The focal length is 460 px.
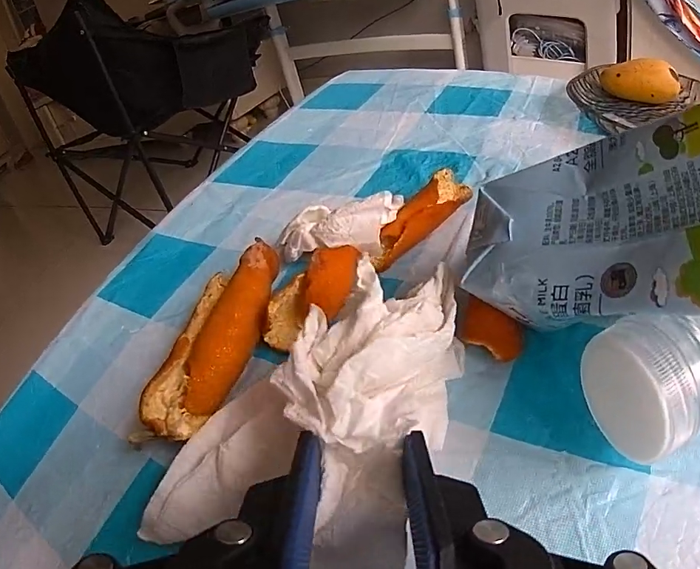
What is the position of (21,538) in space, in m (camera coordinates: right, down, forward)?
(-0.133, 0.095, 0.124)

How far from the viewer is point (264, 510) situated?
8.0cm

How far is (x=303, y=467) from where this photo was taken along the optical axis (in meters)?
0.094

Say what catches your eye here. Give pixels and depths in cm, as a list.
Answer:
- crumpled white tissue (369, 373): 11.5 cm
- milk carton (680, 225): 8.9 cm

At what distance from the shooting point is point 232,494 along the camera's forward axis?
12.2 cm

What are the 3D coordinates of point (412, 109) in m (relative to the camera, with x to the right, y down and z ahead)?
(0.044, -0.128, 0.311)

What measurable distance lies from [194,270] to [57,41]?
0.866m

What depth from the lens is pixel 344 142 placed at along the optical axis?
0.952ft

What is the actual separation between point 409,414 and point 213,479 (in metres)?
0.064

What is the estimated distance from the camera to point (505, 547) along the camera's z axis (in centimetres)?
6.5

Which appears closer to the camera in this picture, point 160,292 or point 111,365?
point 111,365

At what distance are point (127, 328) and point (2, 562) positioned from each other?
0.414 feet

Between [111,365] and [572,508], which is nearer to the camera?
[572,508]

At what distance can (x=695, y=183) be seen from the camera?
87mm

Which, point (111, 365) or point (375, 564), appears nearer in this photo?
point (375, 564)

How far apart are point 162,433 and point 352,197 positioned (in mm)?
155

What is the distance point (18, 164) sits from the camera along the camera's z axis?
277.6cm

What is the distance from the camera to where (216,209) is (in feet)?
0.865
